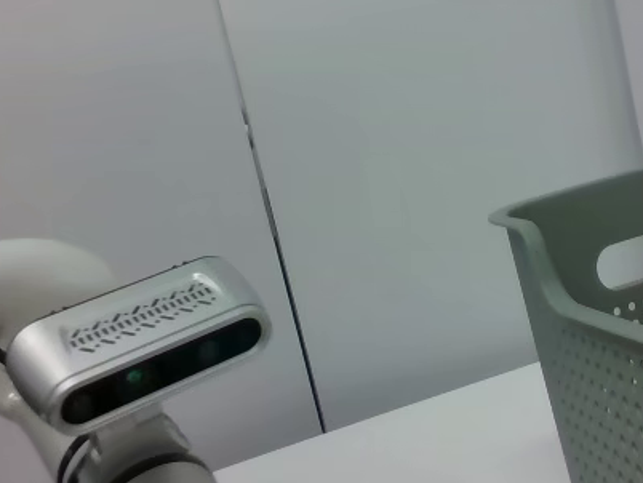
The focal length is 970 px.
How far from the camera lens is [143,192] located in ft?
2.787

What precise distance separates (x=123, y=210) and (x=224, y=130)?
0.111 m

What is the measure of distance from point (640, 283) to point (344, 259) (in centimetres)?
37.4

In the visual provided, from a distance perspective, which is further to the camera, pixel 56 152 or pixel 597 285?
pixel 56 152

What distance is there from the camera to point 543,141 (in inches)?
35.75

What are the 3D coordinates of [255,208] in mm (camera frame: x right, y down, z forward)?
(-59, -29, 870)

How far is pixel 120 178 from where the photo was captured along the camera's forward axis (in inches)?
33.24

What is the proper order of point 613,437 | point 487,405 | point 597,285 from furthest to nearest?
point 487,405
point 597,285
point 613,437

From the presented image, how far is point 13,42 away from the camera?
813 millimetres

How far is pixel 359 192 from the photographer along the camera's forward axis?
2.905 ft

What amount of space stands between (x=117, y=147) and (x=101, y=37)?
94 mm

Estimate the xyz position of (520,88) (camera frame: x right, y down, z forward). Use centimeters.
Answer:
(18.7, -14.3, 89.7)

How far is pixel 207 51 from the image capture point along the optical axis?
0.843m

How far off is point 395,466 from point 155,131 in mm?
350

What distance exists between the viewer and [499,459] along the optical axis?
68.5 centimetres

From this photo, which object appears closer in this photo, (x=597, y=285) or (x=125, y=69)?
(x=597, y=285)

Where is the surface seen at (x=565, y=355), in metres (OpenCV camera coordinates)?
(0.116, 0.055, 0.460)

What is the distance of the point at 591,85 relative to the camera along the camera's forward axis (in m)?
0.908

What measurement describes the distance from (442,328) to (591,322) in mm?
509

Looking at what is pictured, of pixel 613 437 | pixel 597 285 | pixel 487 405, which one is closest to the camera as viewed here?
pixel 613 437

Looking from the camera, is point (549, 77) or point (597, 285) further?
point (549, 77)

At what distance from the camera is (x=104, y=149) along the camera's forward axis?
0.838 m

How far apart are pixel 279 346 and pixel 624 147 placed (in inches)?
14.99
